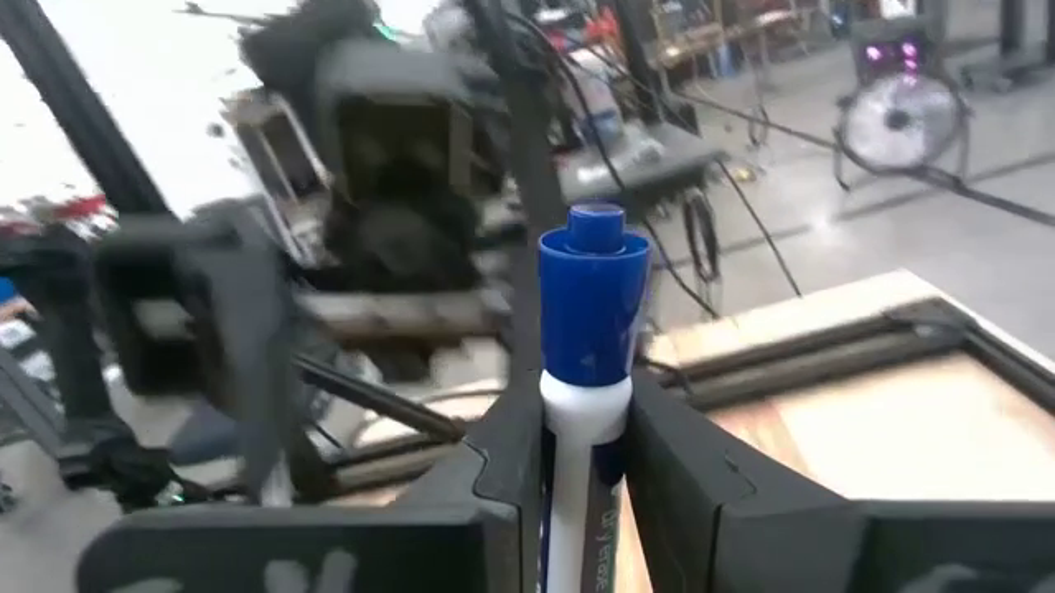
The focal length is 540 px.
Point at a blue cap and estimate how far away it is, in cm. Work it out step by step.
Pixel: (590, 254)
Opposite edges: (594, 203), (594, 386)
Size in the image = 386 - 203 = 183 px
Physical size ≈ 2.9 cm
Distance from the camera = focal length * physical size / size in the image = 540 * 2.9 / 183 = 8.6 cm
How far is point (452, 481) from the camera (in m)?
0.064
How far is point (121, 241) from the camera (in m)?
0.164
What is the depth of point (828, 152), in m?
3.601
